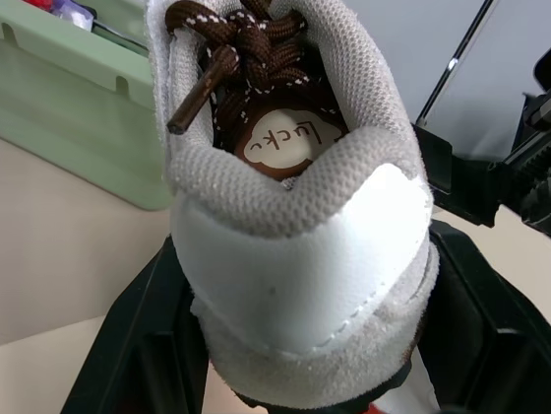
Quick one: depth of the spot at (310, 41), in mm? 76
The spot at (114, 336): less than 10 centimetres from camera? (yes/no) yes
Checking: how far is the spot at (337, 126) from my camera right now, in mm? 81
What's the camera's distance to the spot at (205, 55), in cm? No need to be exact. 7
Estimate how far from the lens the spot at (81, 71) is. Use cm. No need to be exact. 25
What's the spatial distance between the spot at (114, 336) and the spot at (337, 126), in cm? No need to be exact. 6
